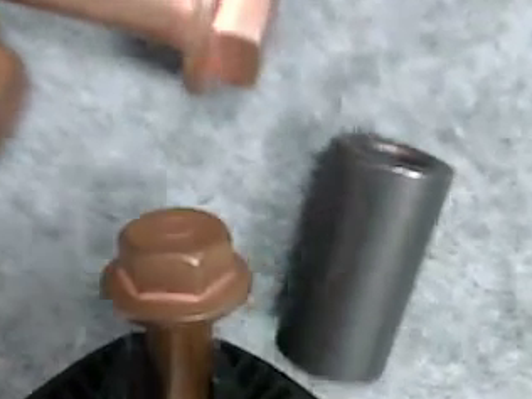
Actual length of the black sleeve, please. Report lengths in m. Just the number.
0.038
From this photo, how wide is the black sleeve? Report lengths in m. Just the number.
0.020
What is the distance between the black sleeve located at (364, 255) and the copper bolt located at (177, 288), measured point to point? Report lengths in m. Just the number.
0.027
